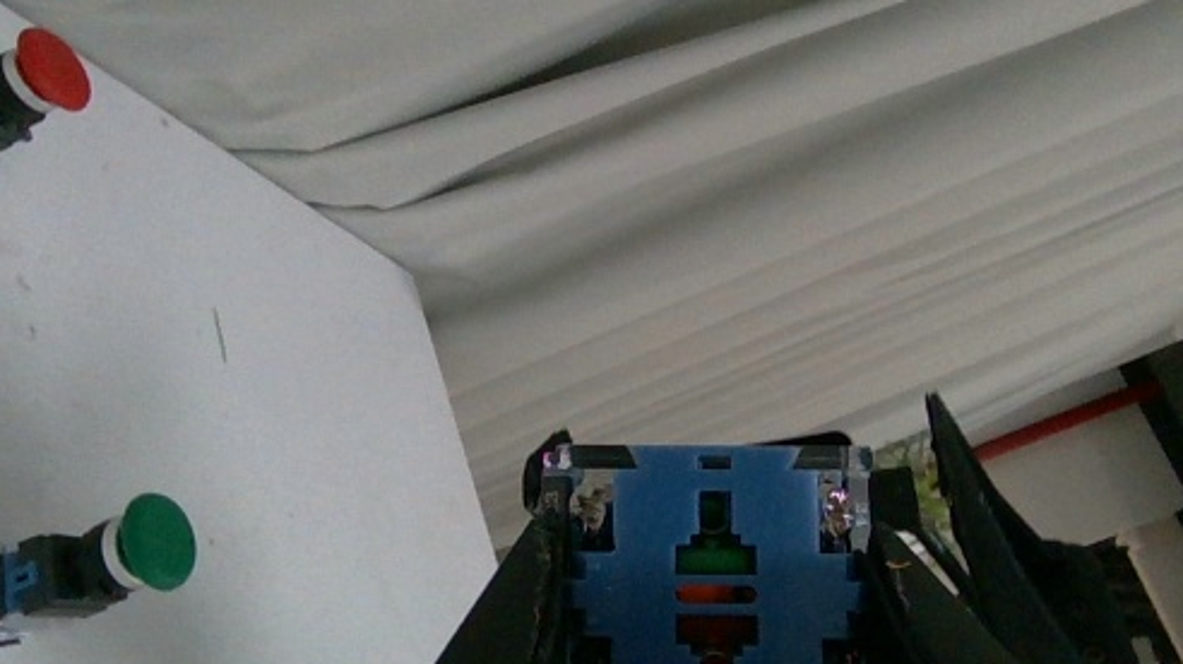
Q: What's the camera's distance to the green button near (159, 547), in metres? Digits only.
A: 0.359
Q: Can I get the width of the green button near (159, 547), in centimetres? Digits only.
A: 2.7
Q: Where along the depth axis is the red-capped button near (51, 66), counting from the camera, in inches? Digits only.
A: 16.2
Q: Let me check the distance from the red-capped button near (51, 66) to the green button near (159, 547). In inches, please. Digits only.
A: 8.5
